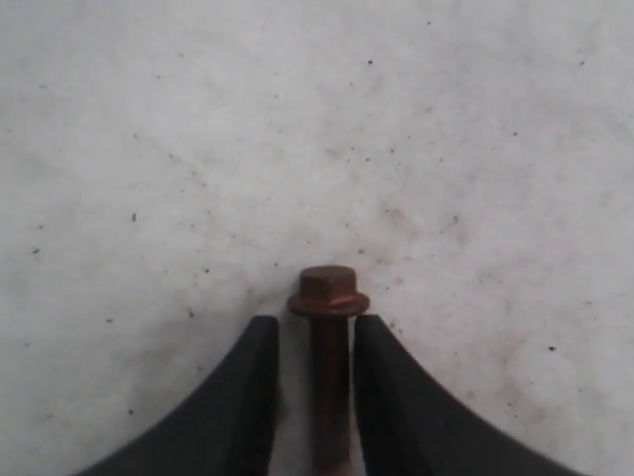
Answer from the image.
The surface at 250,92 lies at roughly 0.12 m from the camera.
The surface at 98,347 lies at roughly 0.11 m from the camera.
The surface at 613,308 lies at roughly 0.15 m from the camera.
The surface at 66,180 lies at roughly 0.11 m from the camera.
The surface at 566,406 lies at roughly 0.14 m from the camera.
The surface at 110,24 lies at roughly 0.12 m from the camera.
